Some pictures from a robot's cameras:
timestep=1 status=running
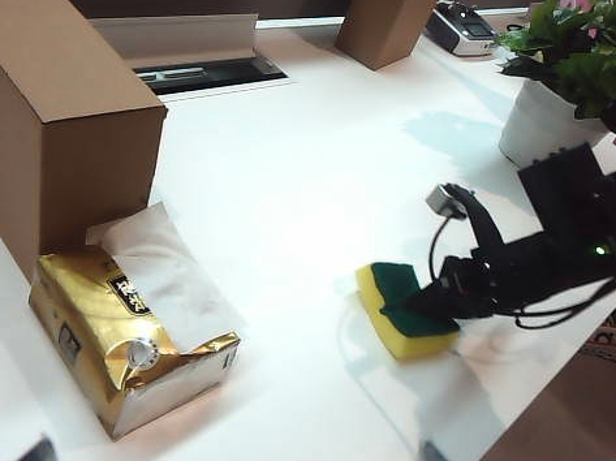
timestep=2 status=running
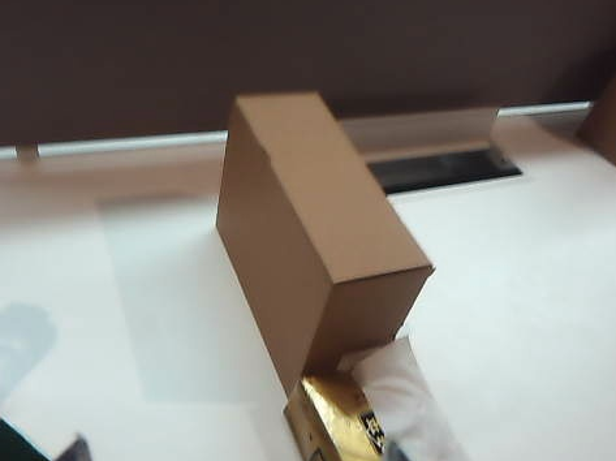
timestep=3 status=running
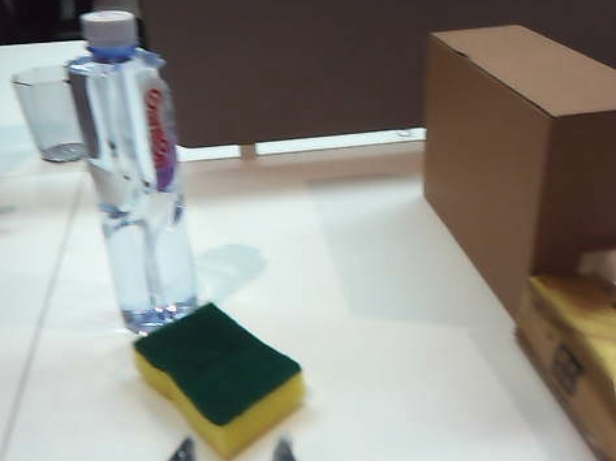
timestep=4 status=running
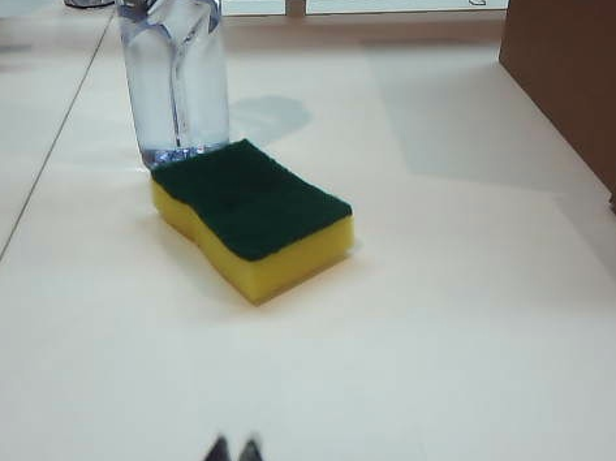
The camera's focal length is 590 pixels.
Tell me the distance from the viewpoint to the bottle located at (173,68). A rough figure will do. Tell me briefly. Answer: Estimated at 35 centimeters.
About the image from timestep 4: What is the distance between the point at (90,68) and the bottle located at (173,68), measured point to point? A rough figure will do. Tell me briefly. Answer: About 22 centimeters.
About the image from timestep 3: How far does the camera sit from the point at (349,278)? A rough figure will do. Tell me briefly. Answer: It's 52 centimeters away.
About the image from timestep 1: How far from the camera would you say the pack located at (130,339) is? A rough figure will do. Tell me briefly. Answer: 40 centimeters or so.
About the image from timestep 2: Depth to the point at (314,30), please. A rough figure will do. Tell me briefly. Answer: That's 71 centimeters.
